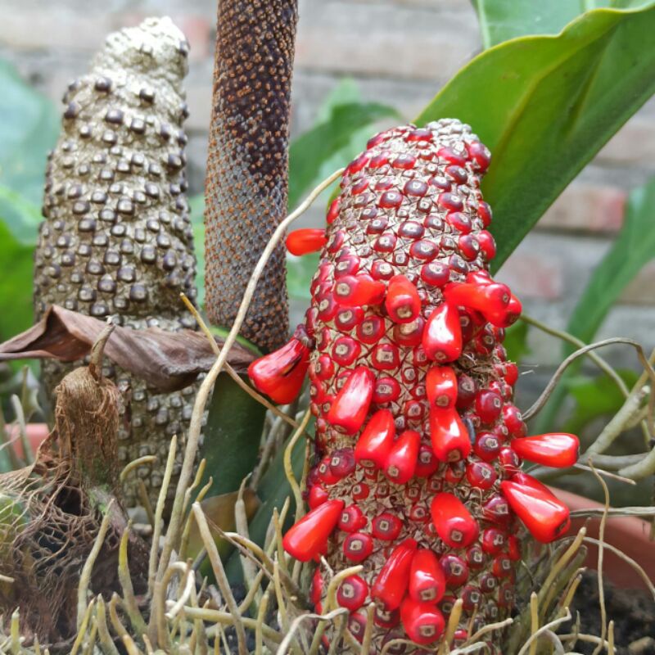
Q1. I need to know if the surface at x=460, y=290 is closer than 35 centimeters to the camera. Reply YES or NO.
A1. YES

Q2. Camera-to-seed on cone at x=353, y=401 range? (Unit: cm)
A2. 21.7

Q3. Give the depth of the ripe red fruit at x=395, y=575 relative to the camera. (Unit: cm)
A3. 21.9

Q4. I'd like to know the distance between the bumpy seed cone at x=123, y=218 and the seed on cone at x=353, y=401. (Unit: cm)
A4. 8.0

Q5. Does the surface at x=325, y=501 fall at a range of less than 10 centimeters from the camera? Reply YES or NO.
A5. NO

